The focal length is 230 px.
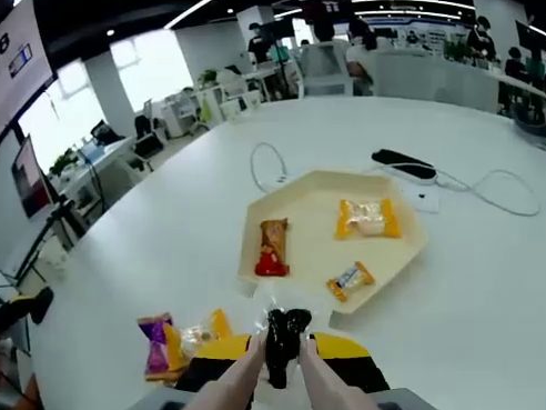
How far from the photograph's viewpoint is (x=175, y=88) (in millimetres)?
4541

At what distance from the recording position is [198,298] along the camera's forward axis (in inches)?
9.91

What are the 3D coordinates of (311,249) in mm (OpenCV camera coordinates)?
(43, 50, 258)

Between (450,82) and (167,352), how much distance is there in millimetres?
1074

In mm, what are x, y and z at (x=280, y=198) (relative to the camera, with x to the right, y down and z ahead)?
(10, -9, 324)

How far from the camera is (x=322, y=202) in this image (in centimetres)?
31.6

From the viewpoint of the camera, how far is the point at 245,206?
37.5 cm

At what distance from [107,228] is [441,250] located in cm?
66.3

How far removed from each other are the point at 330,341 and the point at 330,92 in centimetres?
203.5

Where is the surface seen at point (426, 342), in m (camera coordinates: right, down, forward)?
(0.131, 0.115, 0.143)

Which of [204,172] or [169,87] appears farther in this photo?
[169,87]

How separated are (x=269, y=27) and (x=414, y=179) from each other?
12.492 ft

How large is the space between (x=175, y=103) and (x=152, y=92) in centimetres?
91.1

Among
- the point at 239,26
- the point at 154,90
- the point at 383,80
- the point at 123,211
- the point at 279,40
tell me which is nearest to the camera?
the point at 123,211

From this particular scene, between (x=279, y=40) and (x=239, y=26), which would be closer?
(x=279, y=40)

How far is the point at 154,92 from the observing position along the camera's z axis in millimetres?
4191

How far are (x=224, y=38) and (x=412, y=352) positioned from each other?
22.514 ft

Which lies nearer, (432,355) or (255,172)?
(432,355)

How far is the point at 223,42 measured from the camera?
5.04 meters

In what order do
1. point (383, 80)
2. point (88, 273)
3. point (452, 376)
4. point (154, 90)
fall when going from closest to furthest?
1. point (452, 376)
2. point (88, 273)
3. point (383, 80)
4. point (154, 90)

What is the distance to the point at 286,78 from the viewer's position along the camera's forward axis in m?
3.55

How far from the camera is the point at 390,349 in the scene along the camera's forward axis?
0.499ft

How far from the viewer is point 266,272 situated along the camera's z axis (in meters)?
0.24
